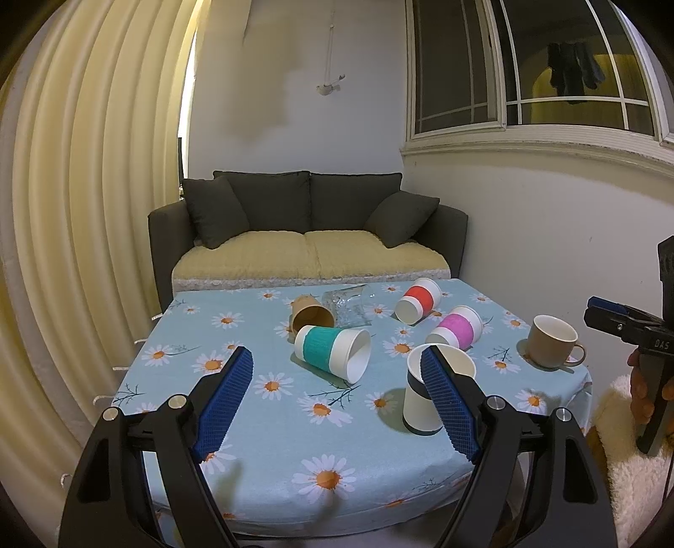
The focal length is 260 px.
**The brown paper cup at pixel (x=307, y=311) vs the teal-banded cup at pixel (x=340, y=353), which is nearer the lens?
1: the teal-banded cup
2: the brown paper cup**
1

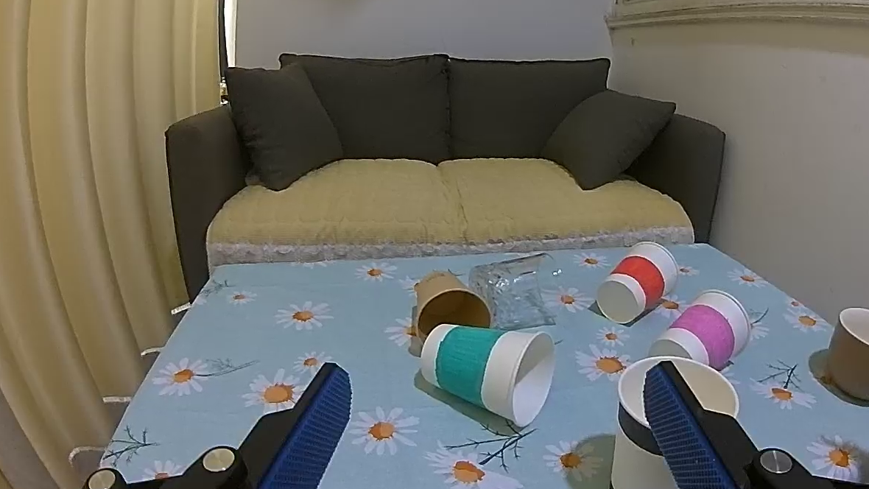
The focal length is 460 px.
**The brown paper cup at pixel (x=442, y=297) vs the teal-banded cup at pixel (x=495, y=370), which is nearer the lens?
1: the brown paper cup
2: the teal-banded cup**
2

